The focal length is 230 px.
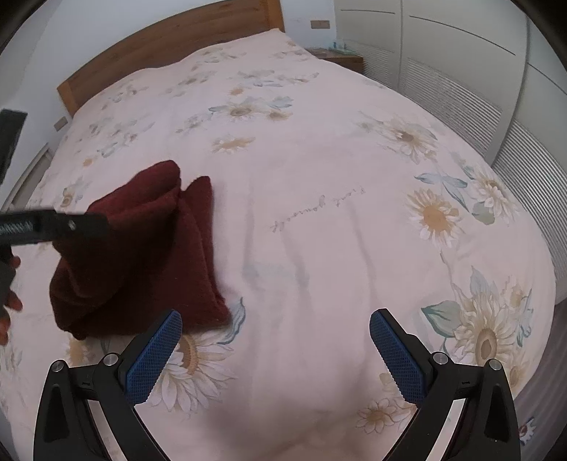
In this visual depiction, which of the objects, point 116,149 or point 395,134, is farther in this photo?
point 116,149

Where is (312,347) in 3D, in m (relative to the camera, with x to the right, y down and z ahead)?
(0.028, 0.110, 0.192)

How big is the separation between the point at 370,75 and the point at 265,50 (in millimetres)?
862

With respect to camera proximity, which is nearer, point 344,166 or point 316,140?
point 344,166

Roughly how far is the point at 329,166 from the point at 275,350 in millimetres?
265

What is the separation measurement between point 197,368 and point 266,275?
5.05 inches

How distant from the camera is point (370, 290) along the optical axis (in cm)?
21.9

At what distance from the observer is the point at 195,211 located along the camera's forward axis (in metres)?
0.281

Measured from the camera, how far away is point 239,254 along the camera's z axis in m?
0.263

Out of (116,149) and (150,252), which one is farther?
(116,149)

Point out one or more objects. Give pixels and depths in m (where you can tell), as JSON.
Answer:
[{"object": "pale pink duvet", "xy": [318, 221], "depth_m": 0.277}, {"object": "white wardrobe", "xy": [463, 68]}, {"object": "wooden headboard", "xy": [165, 46]}, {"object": "small wooden nightstand", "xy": [336, 61]}]

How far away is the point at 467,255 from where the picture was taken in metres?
0.226

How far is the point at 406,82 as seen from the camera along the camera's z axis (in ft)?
3.463

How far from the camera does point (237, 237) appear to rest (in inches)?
10.86

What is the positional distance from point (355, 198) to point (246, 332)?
21.6 centimetres

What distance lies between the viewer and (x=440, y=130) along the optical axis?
0.401 metres

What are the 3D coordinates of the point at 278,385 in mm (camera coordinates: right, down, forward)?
(-4, 143, 174)

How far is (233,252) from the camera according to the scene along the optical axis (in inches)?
10.40
